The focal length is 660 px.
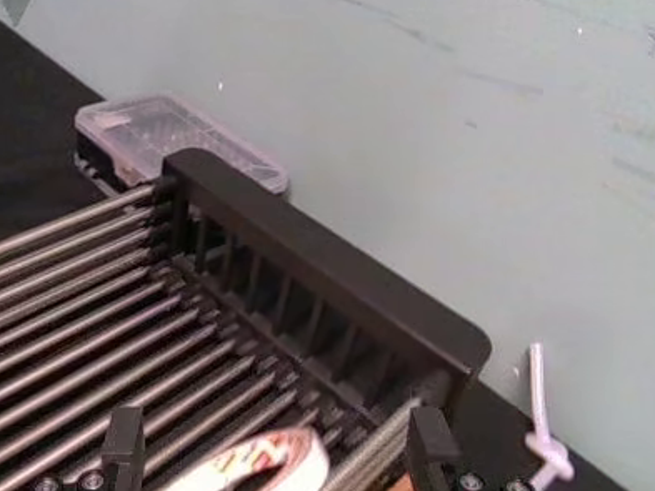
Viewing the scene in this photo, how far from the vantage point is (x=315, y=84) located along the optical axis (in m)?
0.44

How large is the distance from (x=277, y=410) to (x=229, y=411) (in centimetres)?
2.6

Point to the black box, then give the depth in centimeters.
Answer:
[317, 273], 33.4 centimeters

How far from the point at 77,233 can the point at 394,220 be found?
198mm

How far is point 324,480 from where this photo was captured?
247 millimetres

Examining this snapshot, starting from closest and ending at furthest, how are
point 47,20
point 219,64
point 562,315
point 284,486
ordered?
point 284,486, point 562,315, point 219,64, point 47,20

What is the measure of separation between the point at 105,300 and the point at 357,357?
0.16 metres

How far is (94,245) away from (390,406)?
18.7 centimetres

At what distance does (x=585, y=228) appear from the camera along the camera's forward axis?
34.9 cm

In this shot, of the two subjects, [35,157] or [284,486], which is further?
[35,157]

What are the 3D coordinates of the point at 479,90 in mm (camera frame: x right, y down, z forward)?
(81, -84, 362)

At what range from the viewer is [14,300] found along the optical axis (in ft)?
1.12

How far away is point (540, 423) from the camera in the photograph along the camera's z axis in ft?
1.25

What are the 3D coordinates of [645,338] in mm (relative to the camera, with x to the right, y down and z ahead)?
(158, 47, 348)

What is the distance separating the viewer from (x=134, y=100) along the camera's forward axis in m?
0.52

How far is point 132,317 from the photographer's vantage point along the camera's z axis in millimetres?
378

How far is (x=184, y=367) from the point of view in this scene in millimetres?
358

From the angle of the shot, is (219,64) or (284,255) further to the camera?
(219,64)
